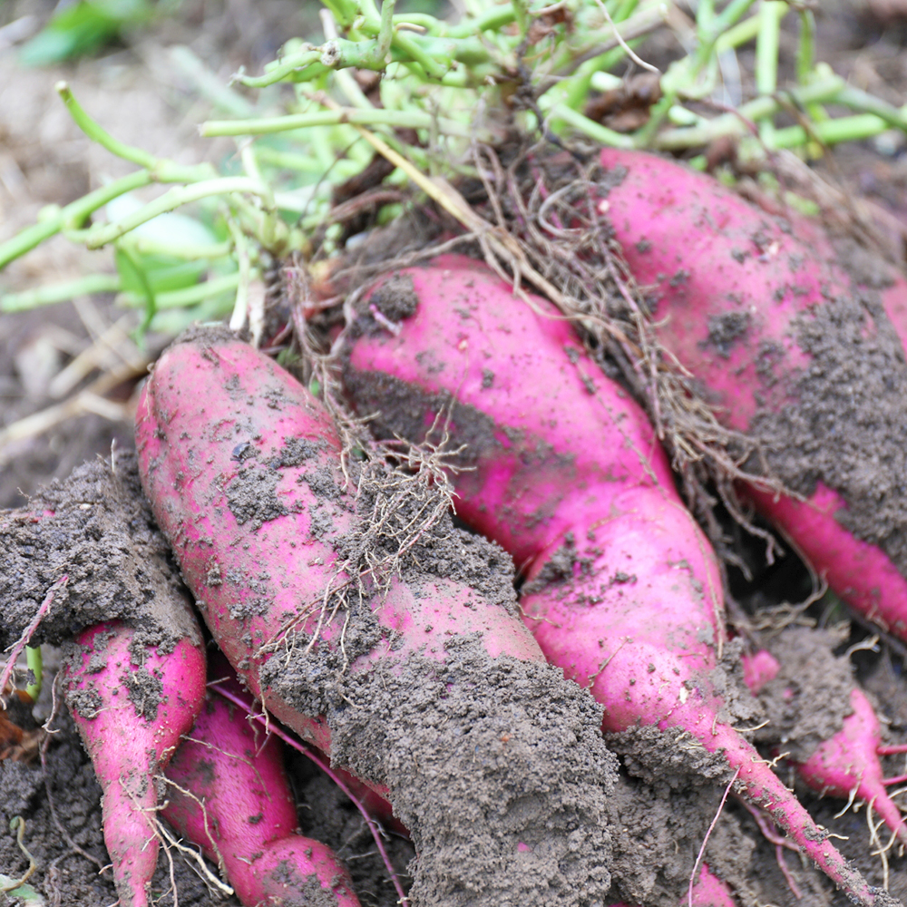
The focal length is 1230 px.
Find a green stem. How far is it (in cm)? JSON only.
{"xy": [336, 121], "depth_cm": 38.3}
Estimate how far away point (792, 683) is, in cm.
36.8
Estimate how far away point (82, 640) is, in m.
0.34
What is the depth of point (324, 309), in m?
0.41
